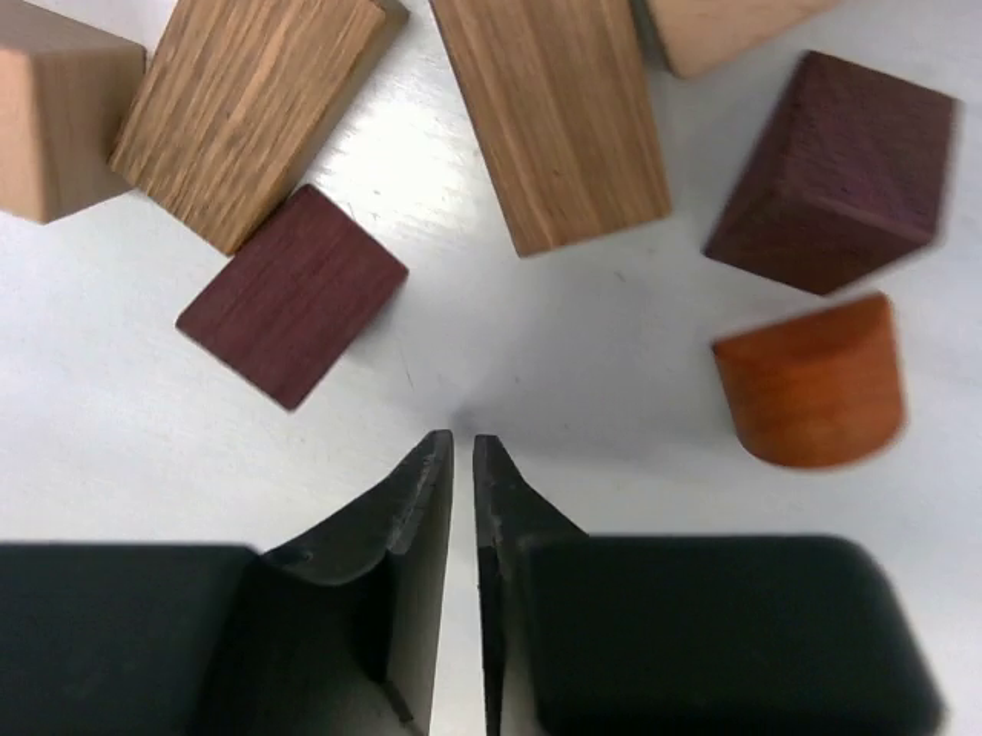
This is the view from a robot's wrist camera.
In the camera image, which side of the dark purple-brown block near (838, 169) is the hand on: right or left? Left.
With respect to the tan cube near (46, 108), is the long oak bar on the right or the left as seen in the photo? Right.
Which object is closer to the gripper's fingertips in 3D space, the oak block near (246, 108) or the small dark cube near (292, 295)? The small dark cube.
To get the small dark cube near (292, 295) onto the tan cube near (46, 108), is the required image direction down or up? Up.
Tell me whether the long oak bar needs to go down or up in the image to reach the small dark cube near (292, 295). Down.
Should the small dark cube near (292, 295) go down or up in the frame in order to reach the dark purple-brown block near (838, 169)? Up.
